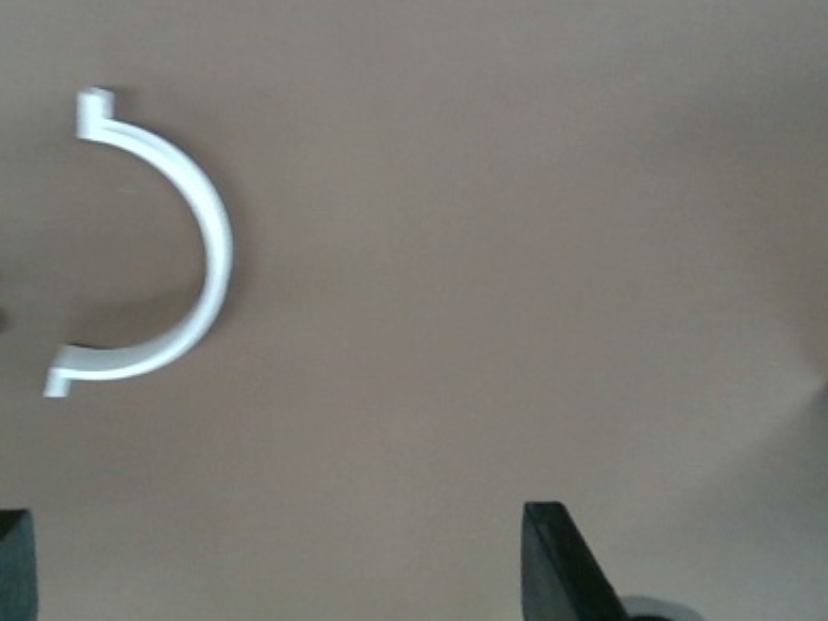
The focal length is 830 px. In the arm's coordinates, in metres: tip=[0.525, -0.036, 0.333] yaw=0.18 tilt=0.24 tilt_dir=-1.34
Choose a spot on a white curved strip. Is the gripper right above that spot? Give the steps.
White curved strip: pixel (75, 363)
Where the gripper would land: (309, 130)
Gap right in the image ≈ -0.151 m
Gap up in the image ≈ -0.144 m
Image right, in the arm's axes = (cos(yaw), sin(yaw)) = (cos(0.18), sin(0.18)) = (0.984, 0.179)
Image up, in the arm's axes = (-sin(yaw), cos(yaw)) = (-0.179, 0.984)
Move = gap right × image right + gap up × image up = -0.151 × (0.984, 0.179) + (-0.144) × (-0.179, 0.984) = (-0.123, -0.169) m
Goal = tip + move = (0.525, -0.036) + (-0.123, -0.169) = (0.402, -0.205) m
Length of the move = √((-0.123)² + (-0.169)²) = 0.209 m
Lined up (within 0.02 m)? 0.209 ≥ 0.02, so no
